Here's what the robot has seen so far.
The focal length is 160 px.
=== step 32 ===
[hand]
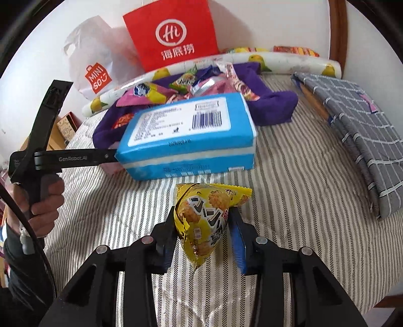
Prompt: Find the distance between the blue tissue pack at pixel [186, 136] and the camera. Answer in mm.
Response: Its depth is about 145mm.

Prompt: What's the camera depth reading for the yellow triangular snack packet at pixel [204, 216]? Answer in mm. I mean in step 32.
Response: It's about 95mm away.

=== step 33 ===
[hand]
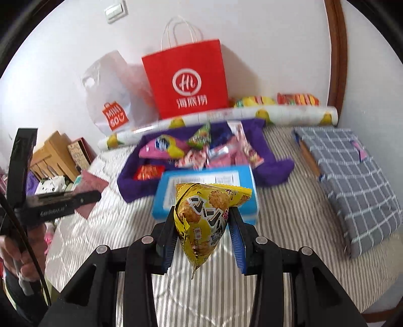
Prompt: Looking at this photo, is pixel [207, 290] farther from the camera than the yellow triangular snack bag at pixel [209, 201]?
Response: Yes.

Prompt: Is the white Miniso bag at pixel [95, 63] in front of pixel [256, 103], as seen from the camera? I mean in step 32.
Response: No.

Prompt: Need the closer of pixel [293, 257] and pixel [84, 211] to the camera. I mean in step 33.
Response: Pixel [293, 257] sits closer.

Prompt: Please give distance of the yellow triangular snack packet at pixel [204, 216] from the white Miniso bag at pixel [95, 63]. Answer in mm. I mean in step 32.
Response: About 518mm apart.

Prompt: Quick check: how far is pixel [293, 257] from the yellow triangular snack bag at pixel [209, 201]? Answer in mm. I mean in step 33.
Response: Roughly 64mm in a straight line.

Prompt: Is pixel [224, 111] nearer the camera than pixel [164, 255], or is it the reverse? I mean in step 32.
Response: Pixel [164, 255], it seems.

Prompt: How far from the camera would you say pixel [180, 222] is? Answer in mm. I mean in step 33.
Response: Approximately 94mm.

